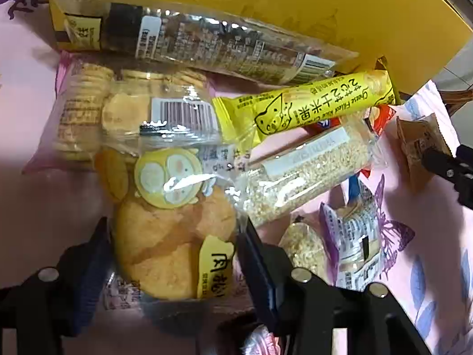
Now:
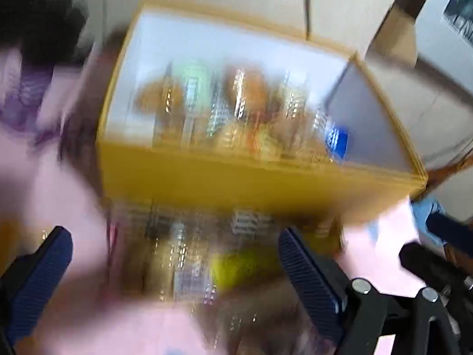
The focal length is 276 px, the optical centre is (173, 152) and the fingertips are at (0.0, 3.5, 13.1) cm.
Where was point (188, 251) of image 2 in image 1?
[173, 86]
